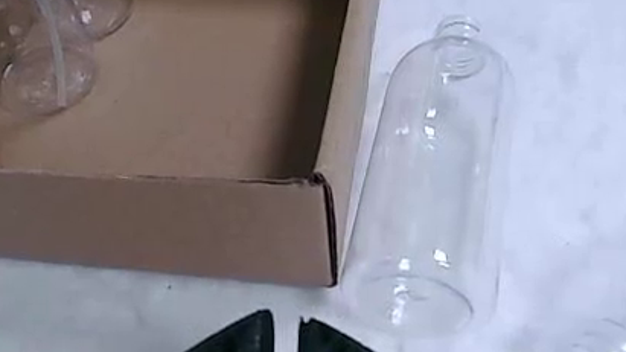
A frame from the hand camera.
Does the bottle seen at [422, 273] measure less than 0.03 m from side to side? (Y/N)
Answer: N
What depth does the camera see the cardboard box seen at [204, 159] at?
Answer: Around 0.253 m.
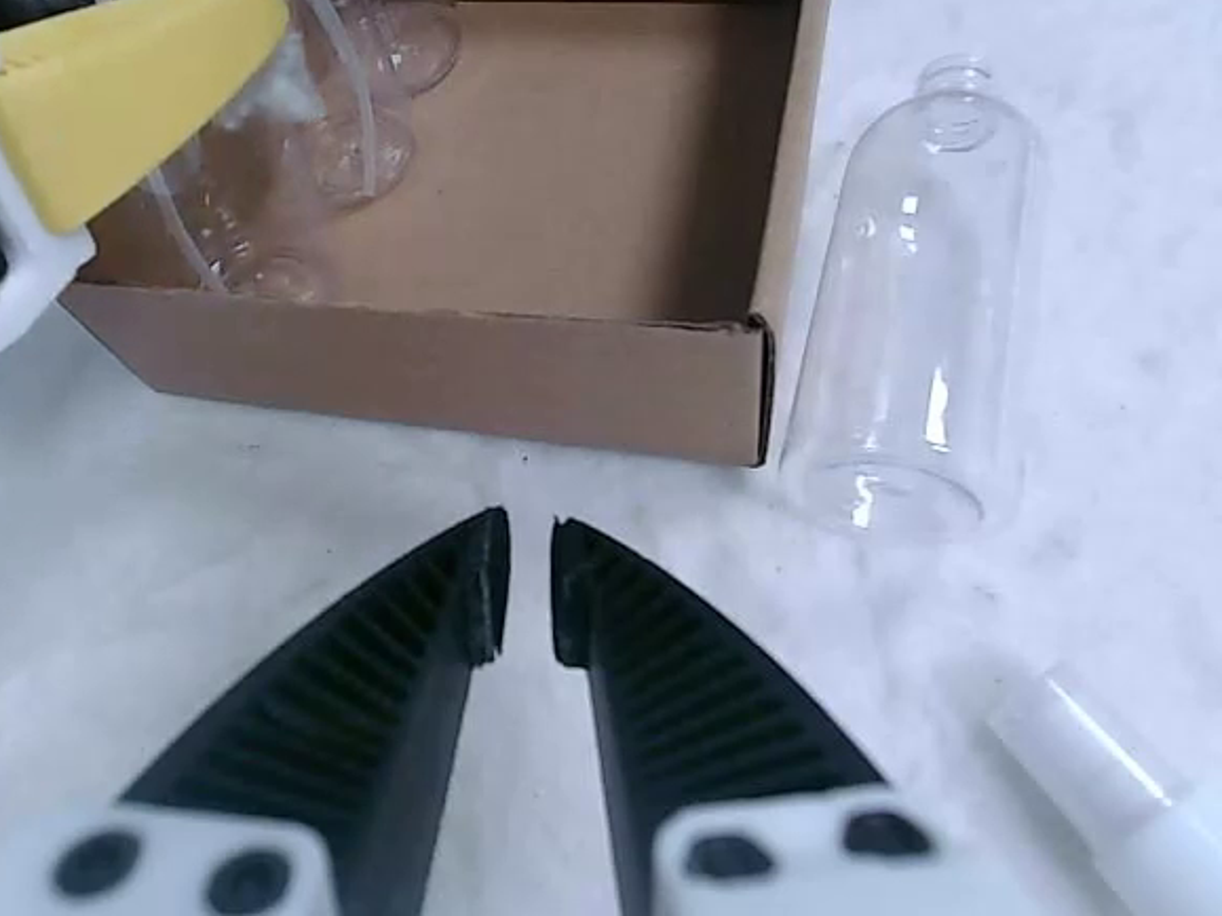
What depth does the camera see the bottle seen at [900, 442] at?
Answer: Around 0.210 m.
